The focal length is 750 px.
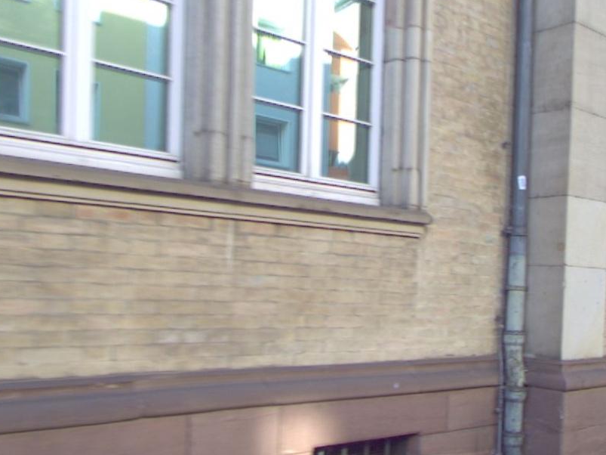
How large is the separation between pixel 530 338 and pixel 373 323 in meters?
1.39

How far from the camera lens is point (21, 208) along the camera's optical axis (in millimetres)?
3043

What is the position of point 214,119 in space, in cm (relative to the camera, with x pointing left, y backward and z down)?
(42, -366, -49)

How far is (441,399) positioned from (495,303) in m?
0.84

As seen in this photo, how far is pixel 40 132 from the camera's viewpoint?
10.9 feet

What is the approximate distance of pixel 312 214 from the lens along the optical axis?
3.97 m

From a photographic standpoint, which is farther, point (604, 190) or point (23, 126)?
point (604, 190)

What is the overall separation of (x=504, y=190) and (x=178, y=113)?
2351 millimetres

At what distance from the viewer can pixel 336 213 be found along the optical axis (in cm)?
407

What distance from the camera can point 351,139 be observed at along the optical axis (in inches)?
191

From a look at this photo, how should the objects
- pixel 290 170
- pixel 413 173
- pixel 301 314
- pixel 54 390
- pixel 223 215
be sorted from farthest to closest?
pixel 413 173 → pixel 290 170 → pixel 301 314 → pixel 223 215 → pixel 54 390

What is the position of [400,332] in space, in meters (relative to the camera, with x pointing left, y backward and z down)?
(-0.58, -4.42, 0.60)

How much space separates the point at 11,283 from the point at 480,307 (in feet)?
9.90

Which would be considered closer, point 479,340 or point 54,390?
point 54,390

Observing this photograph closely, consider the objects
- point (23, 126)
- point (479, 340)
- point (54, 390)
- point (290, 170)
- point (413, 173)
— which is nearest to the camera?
point (54, 390)

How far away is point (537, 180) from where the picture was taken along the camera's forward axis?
16.7ft

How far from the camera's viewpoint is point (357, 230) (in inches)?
166

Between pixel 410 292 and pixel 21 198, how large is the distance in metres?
2.33

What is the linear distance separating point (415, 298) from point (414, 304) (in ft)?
0.16

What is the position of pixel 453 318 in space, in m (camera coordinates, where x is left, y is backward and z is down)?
(-0.95, -4.70, 0.56)

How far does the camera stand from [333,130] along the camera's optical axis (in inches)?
189

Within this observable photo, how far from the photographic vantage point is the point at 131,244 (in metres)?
3.34

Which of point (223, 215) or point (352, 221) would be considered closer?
point (223, 215)
